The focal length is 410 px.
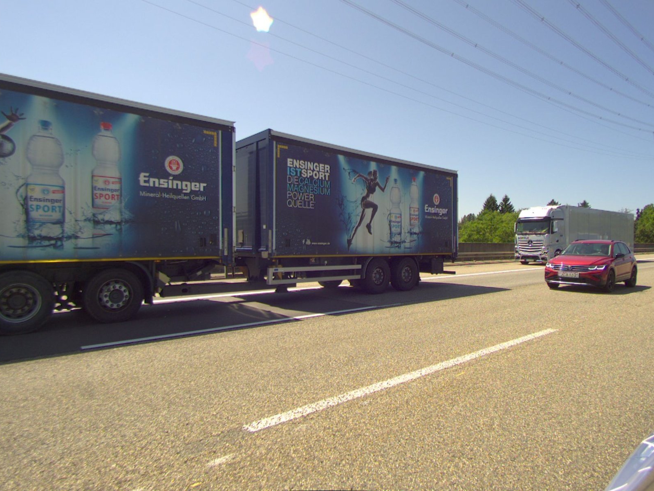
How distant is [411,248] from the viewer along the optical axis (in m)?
12.5

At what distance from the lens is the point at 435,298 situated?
10595 millimetres

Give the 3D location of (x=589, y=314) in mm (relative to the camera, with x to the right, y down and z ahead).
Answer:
(5485, 1380, 8451)

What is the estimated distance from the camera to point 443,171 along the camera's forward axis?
1361cm

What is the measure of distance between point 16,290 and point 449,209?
11908mm

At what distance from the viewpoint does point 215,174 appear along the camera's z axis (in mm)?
8482

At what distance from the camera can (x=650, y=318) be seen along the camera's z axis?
801 cm

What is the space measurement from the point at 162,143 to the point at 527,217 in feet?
86.4

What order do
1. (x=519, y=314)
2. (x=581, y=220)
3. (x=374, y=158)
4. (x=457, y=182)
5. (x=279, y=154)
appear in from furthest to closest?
1. (x=581, y=220)
2. (x=457, y=182)
3. (x=374, y=158)
4. (x=279, y=154)
5. (x=519, y=314)

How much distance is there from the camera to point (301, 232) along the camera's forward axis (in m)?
9.87

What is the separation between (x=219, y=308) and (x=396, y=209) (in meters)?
5.93

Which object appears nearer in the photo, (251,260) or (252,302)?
(252,302)

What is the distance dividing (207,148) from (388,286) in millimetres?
7468

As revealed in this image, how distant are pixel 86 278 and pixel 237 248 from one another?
2863 mm

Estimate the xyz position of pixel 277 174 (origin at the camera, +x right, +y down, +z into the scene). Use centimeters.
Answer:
(-114, -160, 944)

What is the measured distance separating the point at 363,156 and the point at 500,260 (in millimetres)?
22852

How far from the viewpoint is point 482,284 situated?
1424cm

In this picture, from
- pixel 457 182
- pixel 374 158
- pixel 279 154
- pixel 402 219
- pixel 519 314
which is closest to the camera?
pixel 519 314

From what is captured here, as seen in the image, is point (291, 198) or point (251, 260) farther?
point (251, 260)

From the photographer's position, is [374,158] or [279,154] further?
[374,158]

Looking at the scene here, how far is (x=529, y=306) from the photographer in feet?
31.3

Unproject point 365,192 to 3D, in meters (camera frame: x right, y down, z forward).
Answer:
(1.06, -1.41, 11.23)

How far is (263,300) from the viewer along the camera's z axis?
33.3 ft
